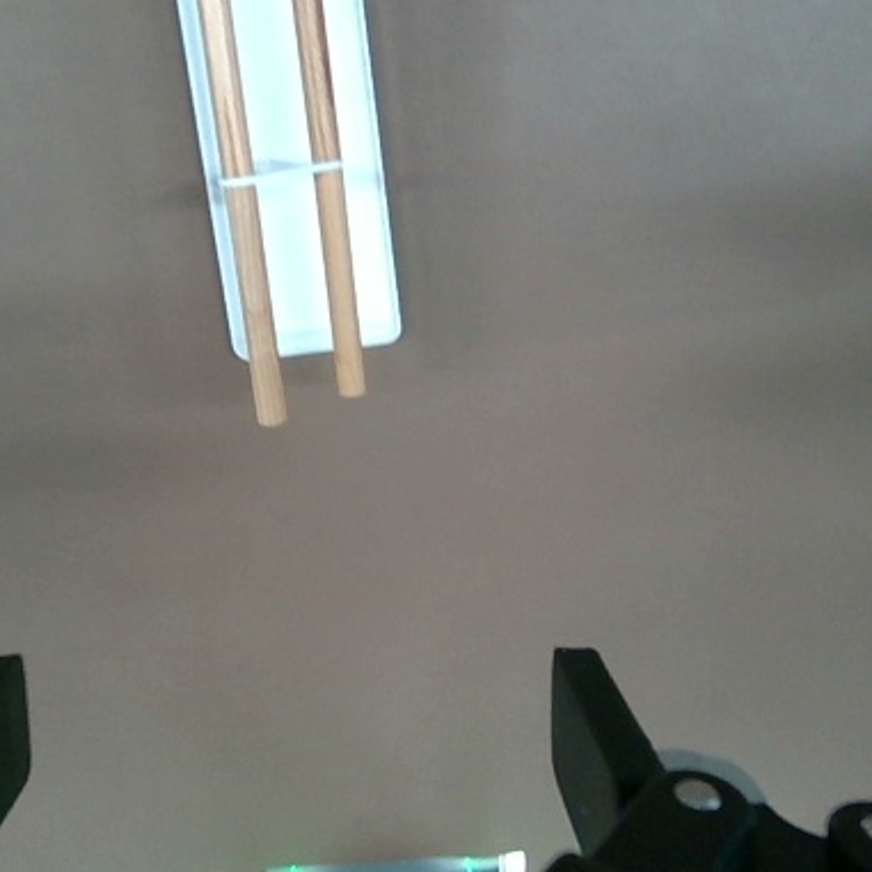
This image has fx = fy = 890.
In the wrist camera frame, the gripper points at the rack at (287, 149) by going up.
Projected onto the approach axis, the distance from the fingertips to the rack at (287, 149) comes to 351 mm.
To be in line with the rack at (287, 149), the fingertips should slide 26 mm left.
